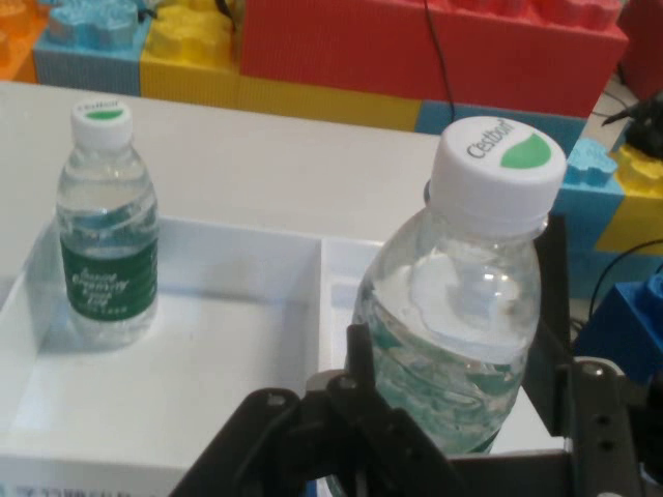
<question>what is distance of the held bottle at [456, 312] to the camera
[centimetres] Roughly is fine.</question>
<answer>approx. 17 centimeters</answer>
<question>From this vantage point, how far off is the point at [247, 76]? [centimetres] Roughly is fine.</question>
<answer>approx. 98 centimeters</answer>
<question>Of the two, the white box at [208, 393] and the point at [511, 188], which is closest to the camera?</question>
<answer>the point at [511, 188]</answer>
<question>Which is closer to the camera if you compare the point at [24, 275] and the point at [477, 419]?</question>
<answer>the point at [477, 419]</answer>
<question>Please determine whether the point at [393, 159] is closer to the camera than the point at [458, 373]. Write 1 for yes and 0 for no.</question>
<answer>0</answer>
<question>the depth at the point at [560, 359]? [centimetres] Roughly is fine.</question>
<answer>approx. 15 centimeters</answer>
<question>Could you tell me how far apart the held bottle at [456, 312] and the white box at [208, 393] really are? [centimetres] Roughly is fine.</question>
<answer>approx. 32 centimeters</answer>
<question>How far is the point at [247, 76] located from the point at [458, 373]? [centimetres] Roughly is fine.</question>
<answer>approx. 88 centimeters</answer>
